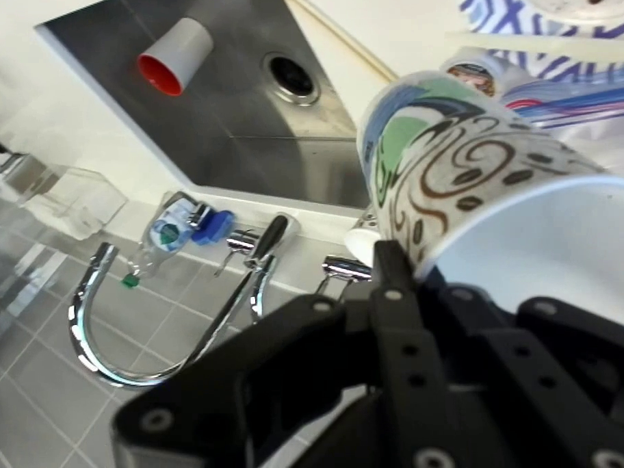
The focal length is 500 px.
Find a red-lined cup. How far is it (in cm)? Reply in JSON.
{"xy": [186, 48], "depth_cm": 86.0}
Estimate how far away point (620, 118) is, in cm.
33.1
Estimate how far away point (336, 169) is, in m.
0.92
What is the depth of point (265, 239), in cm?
88.2
